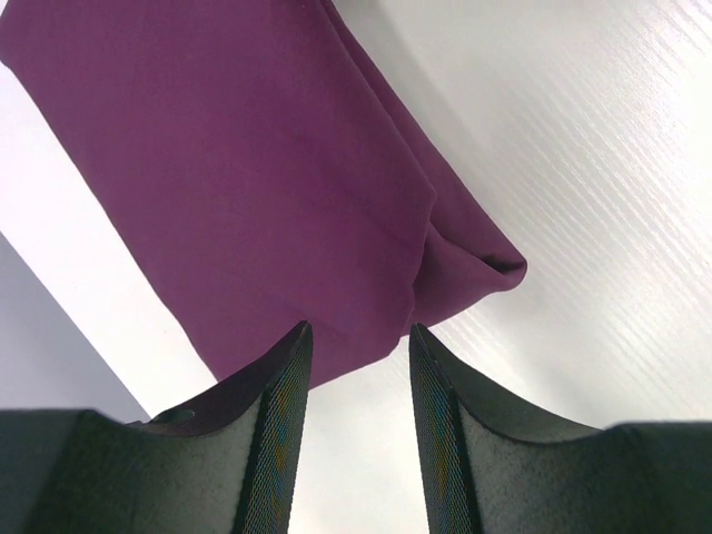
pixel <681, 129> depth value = 7.5 inches
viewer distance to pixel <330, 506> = 13.6 inches
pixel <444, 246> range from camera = 8.6 inches
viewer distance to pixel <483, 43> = 8.4 inches
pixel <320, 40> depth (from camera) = 7.7 inches
